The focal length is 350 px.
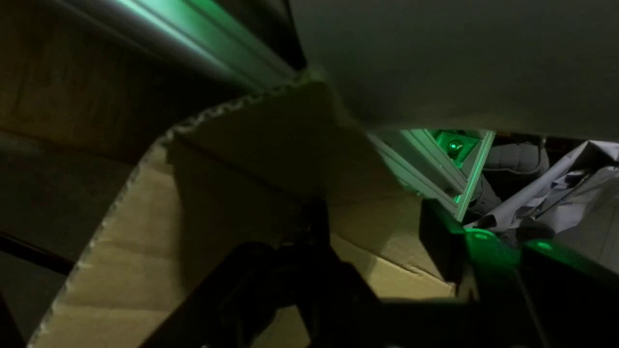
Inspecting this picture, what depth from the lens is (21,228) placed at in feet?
2.498

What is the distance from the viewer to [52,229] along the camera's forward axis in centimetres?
80.6

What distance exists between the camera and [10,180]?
72.3cm

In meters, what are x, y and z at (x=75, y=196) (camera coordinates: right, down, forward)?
(-0.548, 0.047, 0.823)

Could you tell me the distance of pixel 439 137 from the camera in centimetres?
29.9

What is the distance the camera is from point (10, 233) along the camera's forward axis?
0.749 metres

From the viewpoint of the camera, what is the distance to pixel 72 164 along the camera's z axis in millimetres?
799

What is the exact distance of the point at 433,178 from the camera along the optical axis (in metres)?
0.260

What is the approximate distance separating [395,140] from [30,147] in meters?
0.829

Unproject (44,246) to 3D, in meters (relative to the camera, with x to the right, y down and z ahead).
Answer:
(-0.605, 0.160, 0.802)

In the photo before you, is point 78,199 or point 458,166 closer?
point 458,166

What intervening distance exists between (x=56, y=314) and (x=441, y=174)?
236mm

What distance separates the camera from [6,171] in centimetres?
71.5

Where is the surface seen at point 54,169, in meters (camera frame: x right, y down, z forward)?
(-0.563, -0.015, 0.775)

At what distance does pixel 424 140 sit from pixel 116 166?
0.849 meters

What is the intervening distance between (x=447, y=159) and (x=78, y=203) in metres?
0.863

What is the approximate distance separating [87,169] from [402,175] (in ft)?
2.762

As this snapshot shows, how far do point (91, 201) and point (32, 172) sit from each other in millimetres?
137

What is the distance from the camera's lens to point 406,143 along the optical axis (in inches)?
8.07
